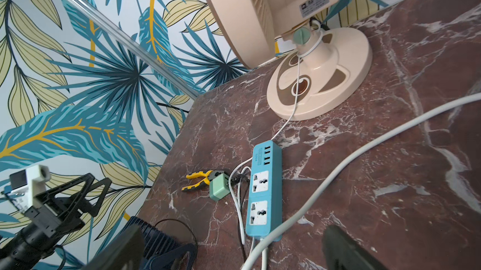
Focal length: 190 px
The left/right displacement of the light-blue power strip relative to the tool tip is 5.5 centimetres right.
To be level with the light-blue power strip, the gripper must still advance 17.3 centimetres.
